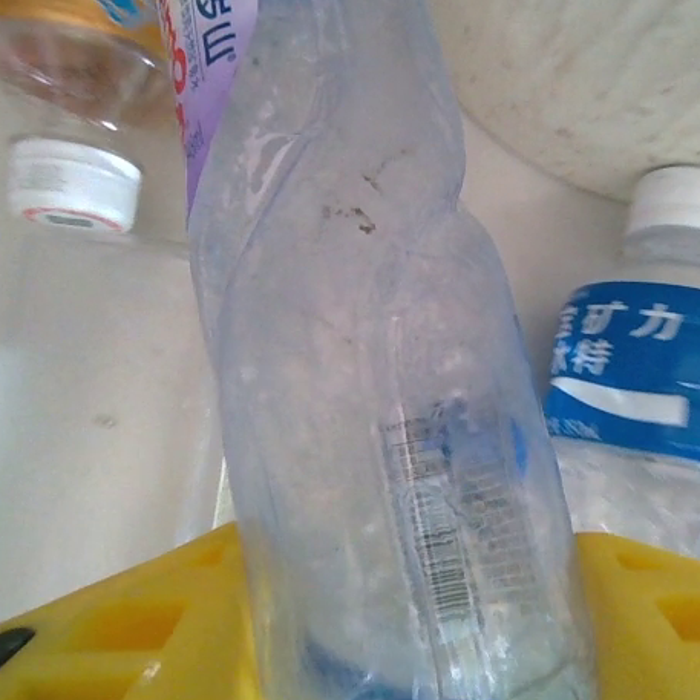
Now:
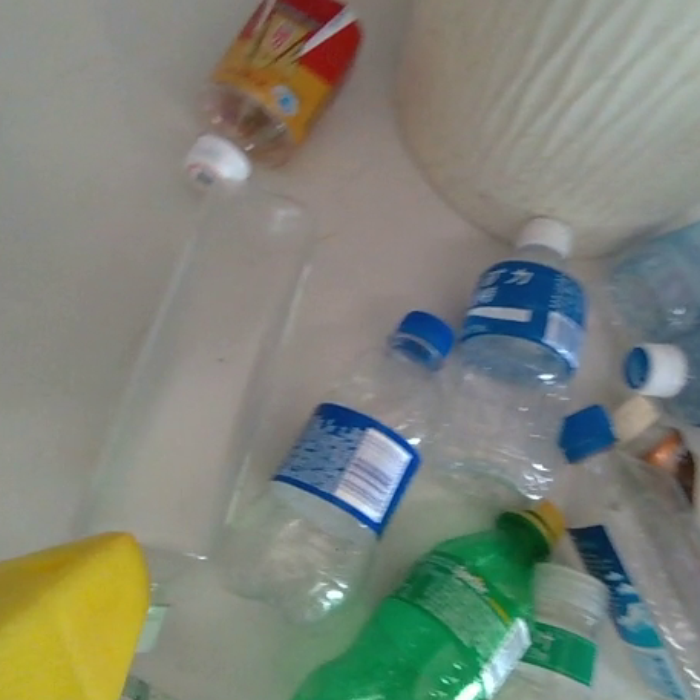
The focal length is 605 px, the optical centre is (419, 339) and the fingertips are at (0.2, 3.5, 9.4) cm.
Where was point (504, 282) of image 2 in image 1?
[626, 333]
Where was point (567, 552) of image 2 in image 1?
out of view
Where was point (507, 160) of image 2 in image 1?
[615, 78]
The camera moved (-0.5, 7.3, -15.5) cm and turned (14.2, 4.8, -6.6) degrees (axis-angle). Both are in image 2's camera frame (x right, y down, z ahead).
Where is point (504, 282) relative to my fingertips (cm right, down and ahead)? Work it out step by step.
Same point in image 1: (626, 333)
Lens distortion: small
With the camera's turn undone = (626, 333) rotated by (-14.2, -4.8, 6.6) degrees = (567, 505)
Shift in y = 505 - 282 = 223 px
Pixels from centre = 505 - 339 = 166 px
Depth = (focal length · move down - pixels from centre · move ahead) / shift = (605 · 7.3 - 166 · (-15.5)) / 223 = (4416.5 - (-2573)) / 223 = 6989.5 / 223 = 31.3 cm
Right of the camera = (x - centre x) · depth / focal length = (504 - 419) · 31.3 / 605 = 4.4 cm
Down from the camera = (y - centre y) · depth / focal length = (282 - 339) · 31.3 / 605 = -2.9 cm
From the fingertips = (right, down, depth) - fingertips = (4.4, -2.9, 31.3) - (0.2, 3.5, 9.4) = (4.2, -6.4, 21.9) cm
Is that point where the fingertips would close? no
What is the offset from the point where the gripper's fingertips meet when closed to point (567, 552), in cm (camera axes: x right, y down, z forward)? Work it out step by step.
Same point in image 1: out of view, so can't triangulate
Estimated depth ≈ 30.8 cm
Right of the camera = (x - centre x) · depth / focal length = (567 - 419) · 30.8 / 605 = 7.5 cm
Down from the camera = (y - centre y) · depth / focal length = (552 - 339) · 30.8 / 605 = 10.8 cm
From the fingertips = (right, down, depth) - fingertips = (7.5, 10.8, 30.8) - (0.2, 3.5, 9.4) = (7.3, 7.3, 21.4) cm
Is that point where the fingertips would close? no
